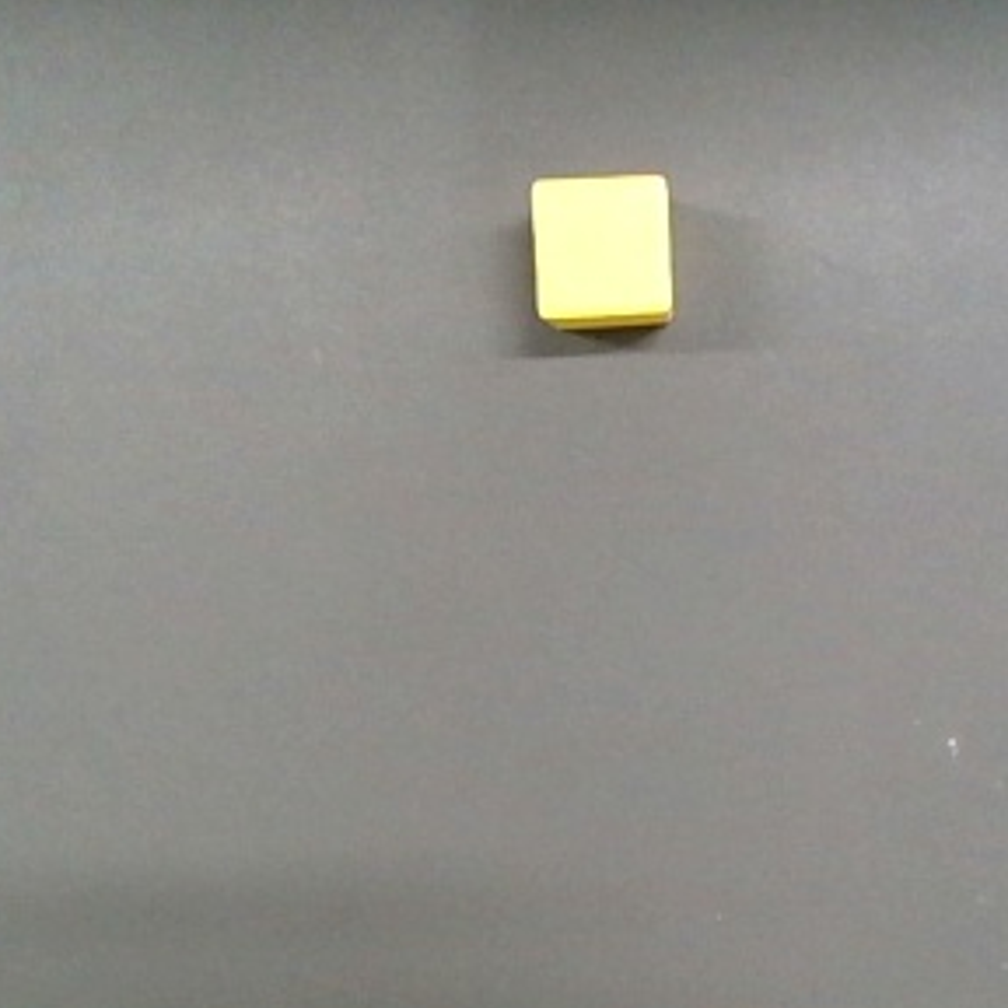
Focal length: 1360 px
<question>Before I do anything, I need to know how wide the block at pixel (603, 250) is. Answer in inches. Reply in plain English.</question>
<answer>The block at pixel (603, 250) has a width of 2.1 in.</answer>
